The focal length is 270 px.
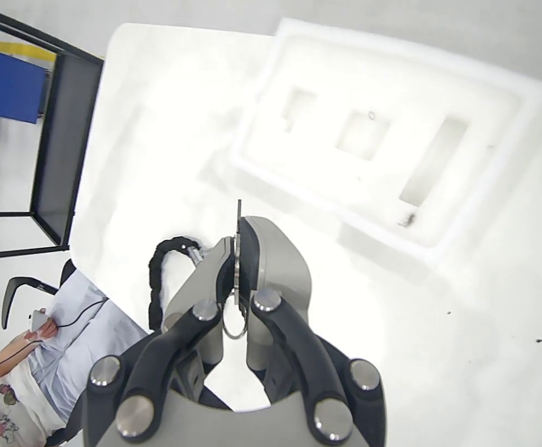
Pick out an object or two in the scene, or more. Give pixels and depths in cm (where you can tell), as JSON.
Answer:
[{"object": "key", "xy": [236, 242]}, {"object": "foam tray", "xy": [385, 143], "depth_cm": 32.7}]

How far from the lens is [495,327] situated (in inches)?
12.06

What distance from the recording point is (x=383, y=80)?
0.322 meters

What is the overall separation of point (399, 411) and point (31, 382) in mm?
1013

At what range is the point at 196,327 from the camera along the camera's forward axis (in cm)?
7.5

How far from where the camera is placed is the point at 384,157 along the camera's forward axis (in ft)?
1.074

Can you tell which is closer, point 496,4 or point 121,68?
point 121,68

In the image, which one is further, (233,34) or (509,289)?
(233,34)

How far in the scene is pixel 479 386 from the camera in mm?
312

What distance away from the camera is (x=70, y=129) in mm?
998

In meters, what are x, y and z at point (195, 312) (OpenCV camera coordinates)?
(-0.024, 0.028, 0.080)

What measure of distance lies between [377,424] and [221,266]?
70 millimetres

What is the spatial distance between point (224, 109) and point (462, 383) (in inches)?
20.52

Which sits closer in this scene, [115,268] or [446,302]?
[446,302]

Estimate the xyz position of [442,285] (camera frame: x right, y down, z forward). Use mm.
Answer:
(209, 75, 329)

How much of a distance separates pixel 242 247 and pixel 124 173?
0.551 meters

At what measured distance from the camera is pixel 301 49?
13.87 inches

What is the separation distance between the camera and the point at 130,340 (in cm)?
72.9
